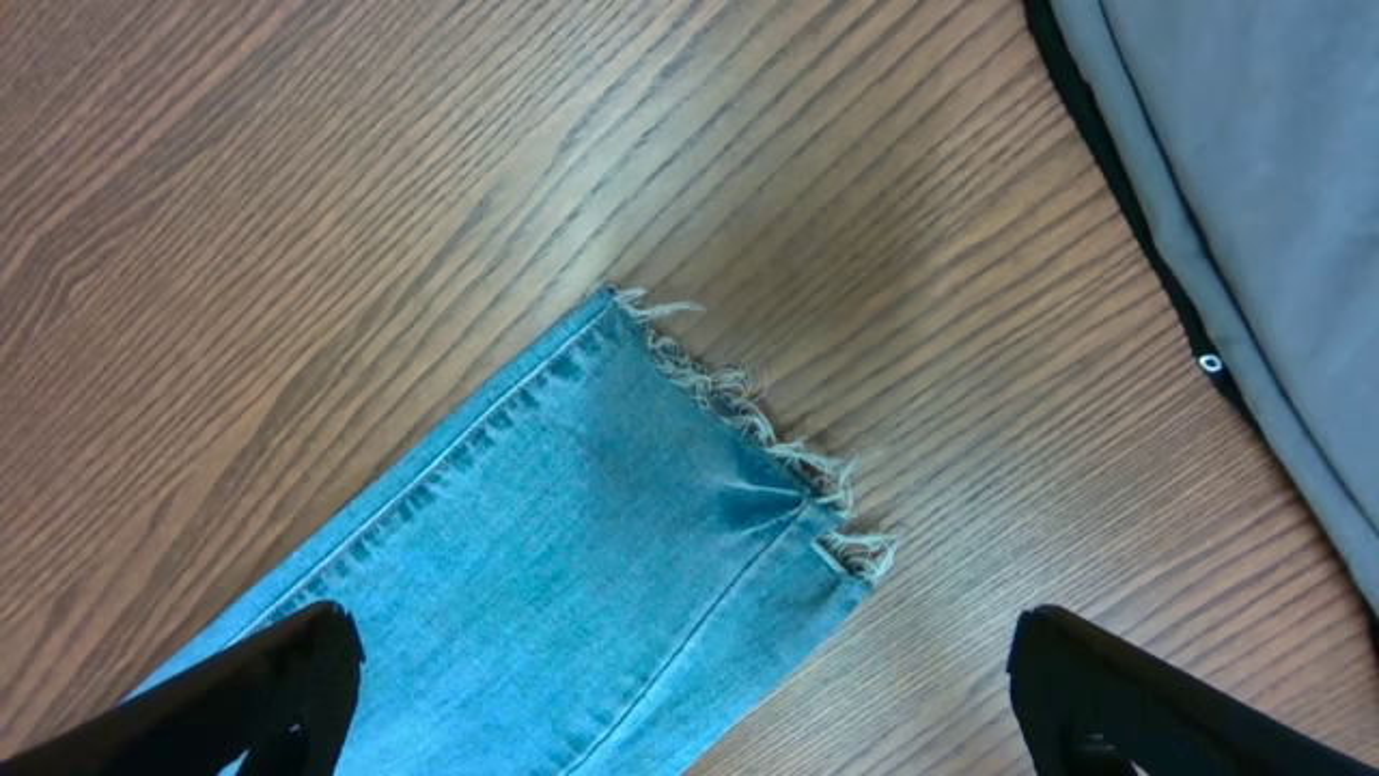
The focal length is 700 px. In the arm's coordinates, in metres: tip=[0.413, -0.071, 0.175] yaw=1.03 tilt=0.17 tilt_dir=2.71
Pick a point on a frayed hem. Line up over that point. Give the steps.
Frayed hem: pixel (725, 391)
Where the gripper would land: (695, 353)
Offset right in the picture ≈ 0.011 m
Offset up in the picture ≈ -0.015 m
Picture right, in the arm's axes = (cos(yaw), sin(yaw)) = (cos(1.03), sin(1.03)) = (0.515, 0.857)
Picture up, in the arm's axes = (-sin(yaw), cos(yaw)) = (-0.857, 0.515)
Move = offset right × picture right + offset up × picture up = 0.011 × (0.515, 0.857) + (-0.015) × (-0.857, 0.515) = (0.019, 0.002) m
Target = tip + move = (0.413, -0.071) + (0.019, 0.002) = (0.432, -0.069) m
Length of the move = √(0.019² + 0.002²) = 0.019 m
Lined up before moving (within 0.02 m)? 0.019 < 0.02, so yes
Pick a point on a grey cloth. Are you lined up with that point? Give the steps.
Grey cloth: pixel (1233, 82)
Where the gripper would land: (695, 353)
Offset right in the picture ≈ 0.177 m
Offset up in the picture ≈ 0.097 m
Picture right, in the arm's axes = (cos(yaw), sin(yaw)) = (cos(1.03), sin(1.03)) = (0.515, 0.857)
Picture up, in the arm's axes = (-sin(yaw), cos(yaw)) = (-0.857, 0.515)
Move = offset right × picture right + offset up × picture up = 0.177 × (0.515, 0.857) + 0.097 × (-0.857, 0.515) = (0.008, 0.202) m
Target = tip + move = (0.413, -0.071) + (0.008, 0.202) = (0.421, 0.131) m
Length of the move = √(0.008² + 0.202²) = 0.202 m
Lined up (within 0.02 m)? 0.202 ≥ 0.02, so no
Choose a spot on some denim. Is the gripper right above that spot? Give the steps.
Denim: pixel (587, 578)
Where the gripper would land: (695, 353)
Offset right in the picture ≈ -0.045 m
Offset up in the picture ≈ -0.097 m
Picture right, in the arm's axes = (cos(yaw), sin(yaw)) = (cos(1.03), sin(1.03)) = (0.515, 0.857)
Picture up, in the arm's axes = (-sin(yaw), cos(yaw)) = (-0.857, 0.515)
Move = offset right × picture right + offset up × picture up = -0.045 × (0.515, 0.857) + (-0.097) × (-0.857, 0.515) = (0.060, -0.089) m
Target = tip + move = (0.413, -0.071) + (0.060, -0.089) = (0.473, -0.160) m
Length of the move = √(0.060² + (-0.089)²) = 0.107 m
Lined up (within 0.02 m)? 0.107 ≥ 0.02, so no
